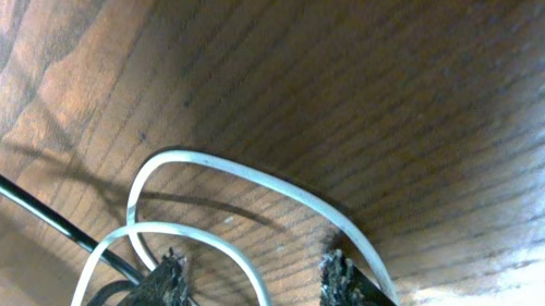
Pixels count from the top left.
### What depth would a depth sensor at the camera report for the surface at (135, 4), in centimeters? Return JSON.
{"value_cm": 7.8}

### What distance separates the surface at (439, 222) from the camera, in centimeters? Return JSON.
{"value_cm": 7.7}

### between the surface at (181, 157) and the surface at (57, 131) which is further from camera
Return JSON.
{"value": "surface at (57, 131)"}

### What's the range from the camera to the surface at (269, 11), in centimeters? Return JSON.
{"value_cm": 6.7}

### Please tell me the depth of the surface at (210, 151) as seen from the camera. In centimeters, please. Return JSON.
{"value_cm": 9.3}

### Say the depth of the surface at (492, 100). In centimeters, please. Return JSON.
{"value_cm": 6.1}

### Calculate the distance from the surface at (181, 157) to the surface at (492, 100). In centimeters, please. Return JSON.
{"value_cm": 7.3}

